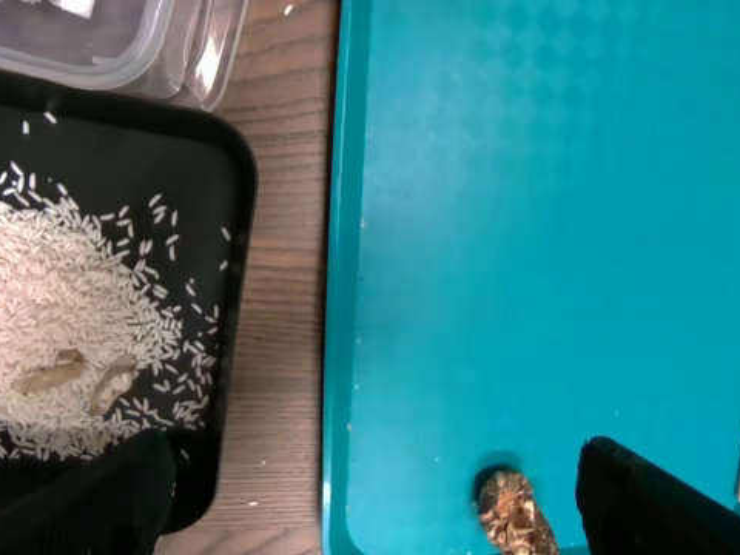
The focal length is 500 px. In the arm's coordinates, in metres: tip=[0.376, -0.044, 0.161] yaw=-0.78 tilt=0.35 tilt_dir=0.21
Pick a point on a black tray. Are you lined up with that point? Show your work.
Black tray: pixel (70, 139)
Where the gripper would land: (311, 291)
Offset right in the image ≈ -0.106 m
Offset up in the image ≈ 0.072 m
Image right, in the arm's axes = (cos(yaw), sin(yaw)) = (cos(-0.78), sin(-0.78)) = (0.711, -0.703)
Image up, in the arm's axes = (-sin(yaw), cos(yaw)) = (0.703, 0.711)
Move = offset right · image right + offset up · image up = -0.106 · (0.711, -0.703) + 0.072 · (0.703, 0.711) = (-0.025, 0.126) m
New position = tip + move = (0.376, -0.044) + (-0.025, 0.126) = (0.351, 0.082) m
Distance to move = √((-0.025)² + 0.126²) = 0.128 m
Lined up (within 0.02 m)? 0.128 ≥ 0.02, so no
